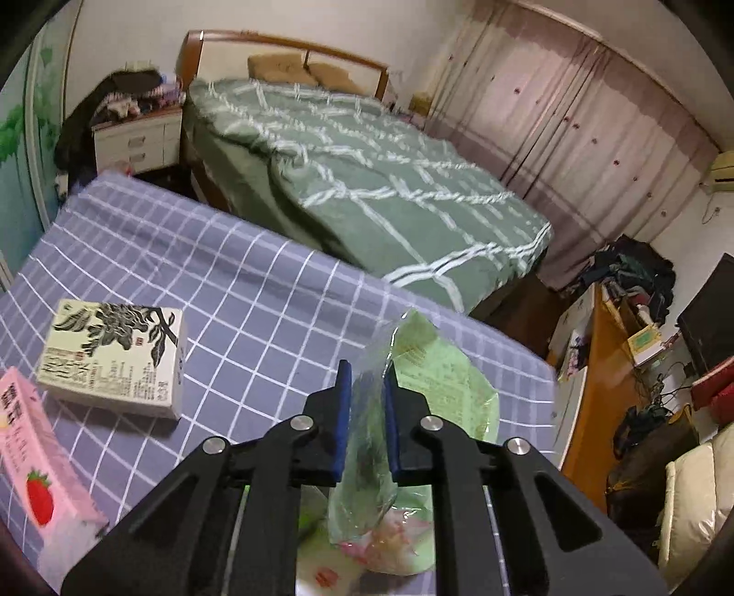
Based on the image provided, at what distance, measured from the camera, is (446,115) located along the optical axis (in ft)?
8.181

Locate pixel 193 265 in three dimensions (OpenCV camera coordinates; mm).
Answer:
(-156, -32, 222)

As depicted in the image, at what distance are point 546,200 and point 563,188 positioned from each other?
0.221 metres

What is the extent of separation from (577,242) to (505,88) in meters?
1.688

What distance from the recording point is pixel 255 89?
1.280m

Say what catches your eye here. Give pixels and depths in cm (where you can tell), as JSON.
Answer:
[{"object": "white leaf-print carton", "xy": [115, 353]}, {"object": "pink strawberry carton", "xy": [32, 472]}, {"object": "checked purple tablecloth", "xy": [257, 293], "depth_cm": 22.8}]

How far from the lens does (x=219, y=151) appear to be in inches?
35.99

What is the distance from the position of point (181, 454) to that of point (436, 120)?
3351 mm

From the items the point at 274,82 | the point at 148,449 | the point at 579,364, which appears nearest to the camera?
the point at 148,449

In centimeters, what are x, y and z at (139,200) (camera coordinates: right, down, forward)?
(-25.6, -11.4, 23.0)

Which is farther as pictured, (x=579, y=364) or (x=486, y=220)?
(x=486, y=220)

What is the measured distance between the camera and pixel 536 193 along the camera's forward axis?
2.184m

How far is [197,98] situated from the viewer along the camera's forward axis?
1.121 metres

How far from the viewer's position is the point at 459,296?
0.630 m

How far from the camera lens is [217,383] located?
6.80 inches

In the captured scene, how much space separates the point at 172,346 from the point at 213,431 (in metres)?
0.061

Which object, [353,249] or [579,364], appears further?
[579,364]

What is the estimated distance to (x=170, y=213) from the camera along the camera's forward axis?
0.235m
